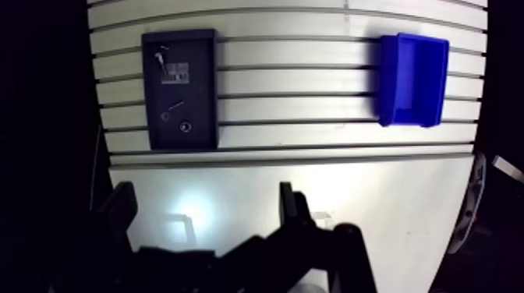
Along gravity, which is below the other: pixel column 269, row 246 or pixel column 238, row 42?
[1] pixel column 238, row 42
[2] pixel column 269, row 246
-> 1
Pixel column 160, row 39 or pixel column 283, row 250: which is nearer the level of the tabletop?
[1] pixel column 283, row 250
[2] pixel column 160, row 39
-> 2
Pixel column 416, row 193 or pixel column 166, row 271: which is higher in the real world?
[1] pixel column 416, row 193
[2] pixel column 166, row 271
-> 2
